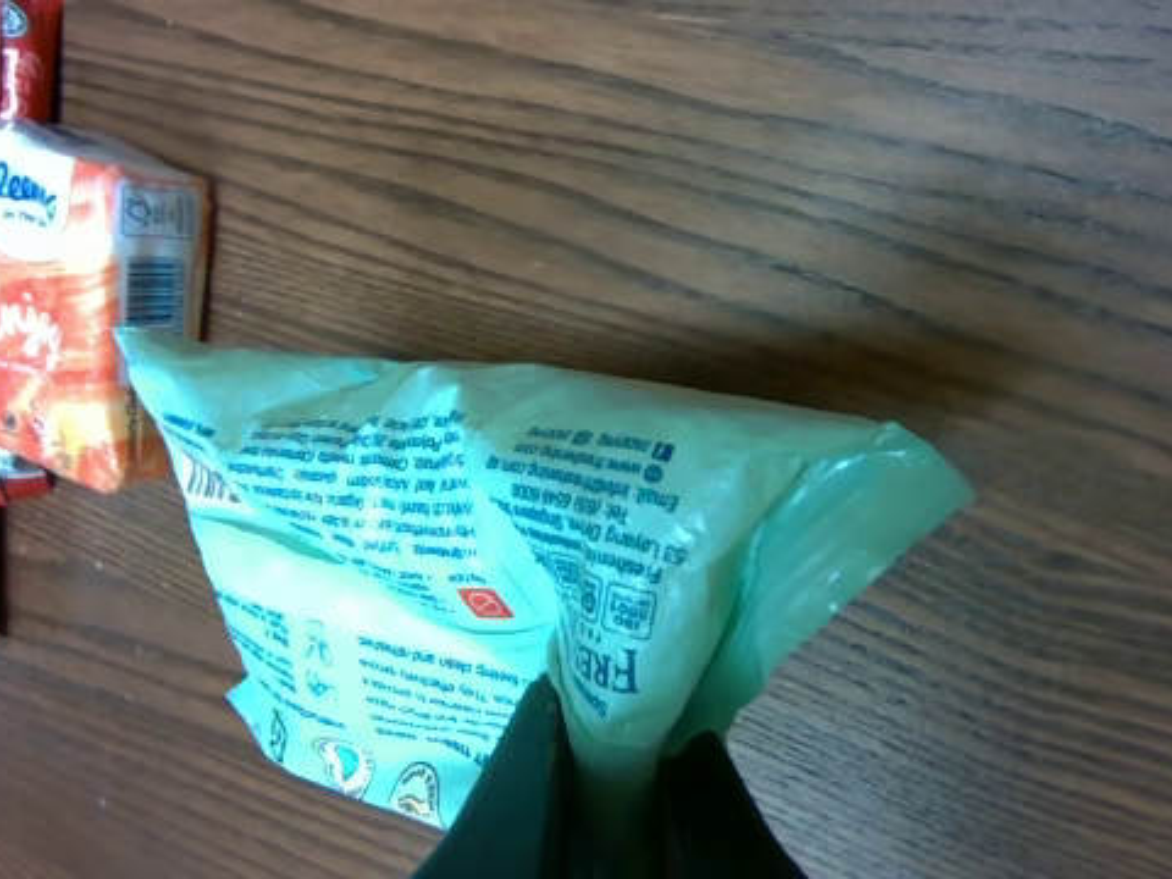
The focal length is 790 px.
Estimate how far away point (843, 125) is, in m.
0.132
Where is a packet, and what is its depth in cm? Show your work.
Location: (76, 218)
Opposite edges: (79, 133), (79, 479)
Span in the image = 479 − 133 = 346 px
Real span ≈ 7.8 cm
Distance = focal length × real span ÷ span in the image = 790 × 7.8 ÷ 346 = 17.8 cm
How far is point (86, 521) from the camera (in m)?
0.225
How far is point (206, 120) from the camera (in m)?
0.180
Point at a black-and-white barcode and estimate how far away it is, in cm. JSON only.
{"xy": [152, 272], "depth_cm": 17.3}
